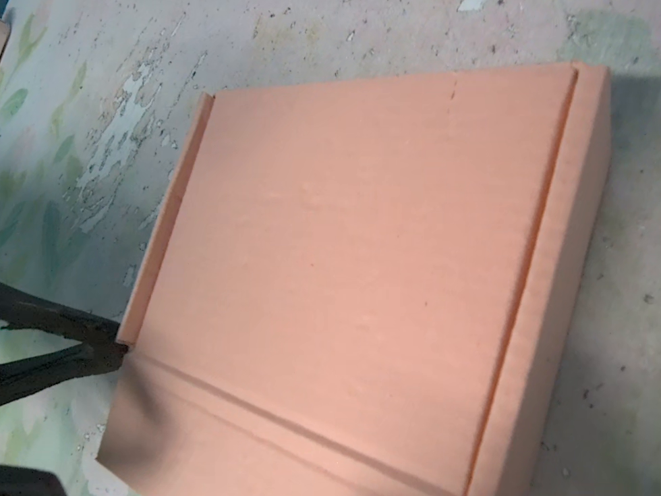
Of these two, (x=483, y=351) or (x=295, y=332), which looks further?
(x=295, y=332)

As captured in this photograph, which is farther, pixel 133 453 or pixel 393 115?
pixel 133 453

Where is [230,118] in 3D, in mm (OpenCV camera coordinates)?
(-36, -44, 193)

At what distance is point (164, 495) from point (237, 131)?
0.123 metres

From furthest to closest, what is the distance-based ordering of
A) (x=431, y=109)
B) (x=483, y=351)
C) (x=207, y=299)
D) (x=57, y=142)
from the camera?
(x=57, y=142), (x=207, y=299), (x=431, y=109), (x=483, y=351)

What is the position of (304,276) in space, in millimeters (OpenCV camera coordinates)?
(-7, 9, 141)

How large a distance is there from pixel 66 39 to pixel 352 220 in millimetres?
408

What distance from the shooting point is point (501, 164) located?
112mm

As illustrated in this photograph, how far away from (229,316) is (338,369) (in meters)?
0.050

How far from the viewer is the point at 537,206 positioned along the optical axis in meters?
0.102

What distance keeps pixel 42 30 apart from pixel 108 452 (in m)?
0.432

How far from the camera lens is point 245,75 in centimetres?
27.2

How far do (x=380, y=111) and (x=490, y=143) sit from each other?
0.039 metres

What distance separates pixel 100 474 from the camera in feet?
0.825

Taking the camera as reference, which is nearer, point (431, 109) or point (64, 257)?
point (431, 109)

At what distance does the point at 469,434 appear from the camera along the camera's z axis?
94 millimetres

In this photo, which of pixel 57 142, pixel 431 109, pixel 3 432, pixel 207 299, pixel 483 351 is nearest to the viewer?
pixel 483 351

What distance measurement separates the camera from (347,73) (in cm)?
22.1

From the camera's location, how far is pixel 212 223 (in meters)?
0.179

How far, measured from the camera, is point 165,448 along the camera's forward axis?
15.9 cm

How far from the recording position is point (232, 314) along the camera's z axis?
15.7cm

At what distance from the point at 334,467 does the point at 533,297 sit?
64 mm

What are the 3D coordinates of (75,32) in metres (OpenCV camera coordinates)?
(-0.197, -0.157, 0.440)
